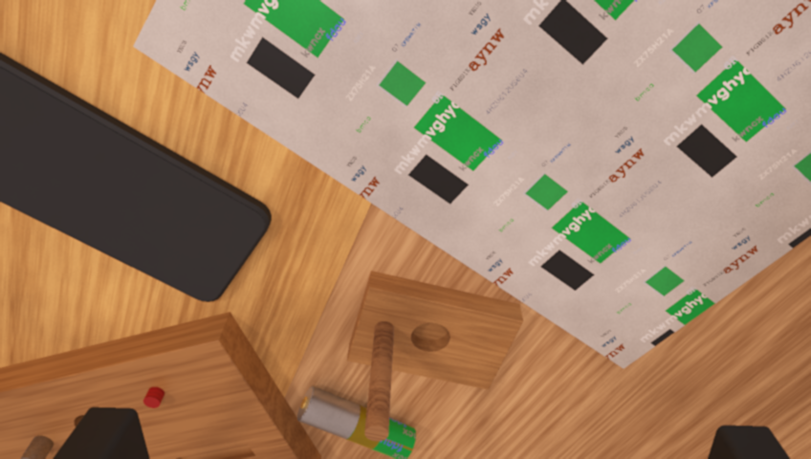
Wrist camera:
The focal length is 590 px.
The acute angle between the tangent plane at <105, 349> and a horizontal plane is 90 degrees.
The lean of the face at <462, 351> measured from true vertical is 90 degrees.
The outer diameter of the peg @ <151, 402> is 0.9 centimetres.
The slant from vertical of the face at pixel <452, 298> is 0 degrees.
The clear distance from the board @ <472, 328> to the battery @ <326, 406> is 3.6 centimetres.
